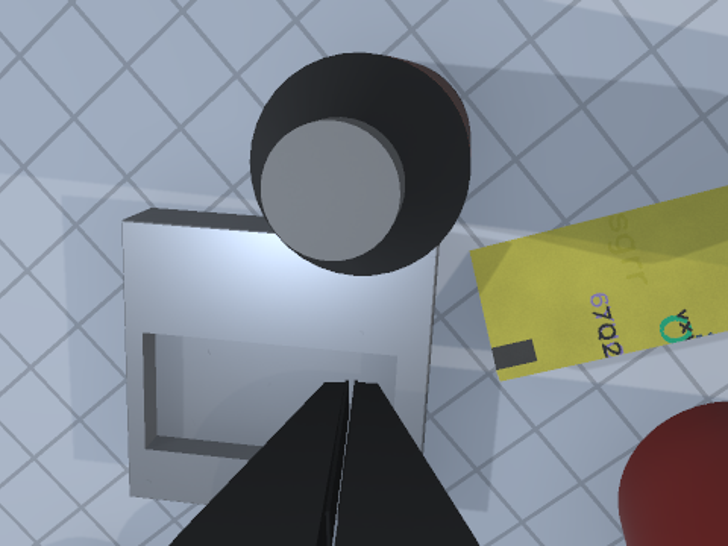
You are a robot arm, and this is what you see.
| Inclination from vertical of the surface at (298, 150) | 90 degrees |
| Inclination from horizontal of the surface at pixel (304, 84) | 60 degrees |
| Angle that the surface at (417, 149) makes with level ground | 60 degrees |
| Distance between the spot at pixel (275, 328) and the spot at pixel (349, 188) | 5.7 in |
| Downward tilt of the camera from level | 74 degrees |
